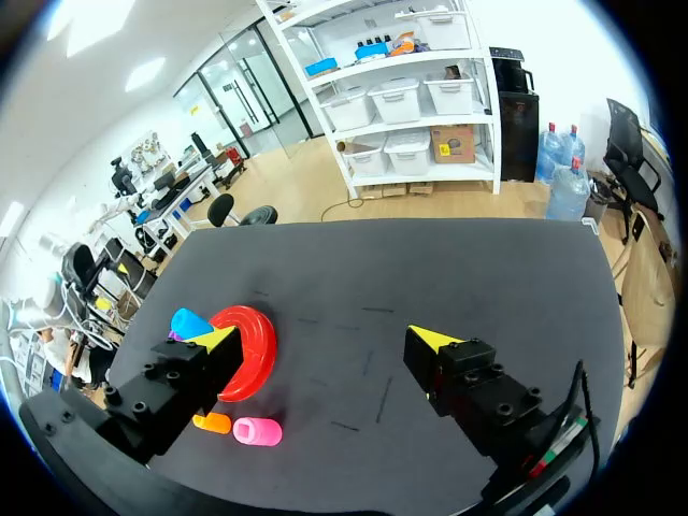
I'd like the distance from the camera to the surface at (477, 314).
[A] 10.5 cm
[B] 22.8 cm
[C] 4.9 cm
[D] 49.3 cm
B
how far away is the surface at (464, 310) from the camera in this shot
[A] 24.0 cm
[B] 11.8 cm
A
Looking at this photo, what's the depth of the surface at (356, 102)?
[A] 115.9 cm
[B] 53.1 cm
A
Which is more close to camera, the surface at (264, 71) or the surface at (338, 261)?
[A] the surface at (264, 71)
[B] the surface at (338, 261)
B
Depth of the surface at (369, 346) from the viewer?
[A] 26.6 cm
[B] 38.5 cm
A
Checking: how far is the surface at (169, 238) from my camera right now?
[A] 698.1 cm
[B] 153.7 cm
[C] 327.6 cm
C
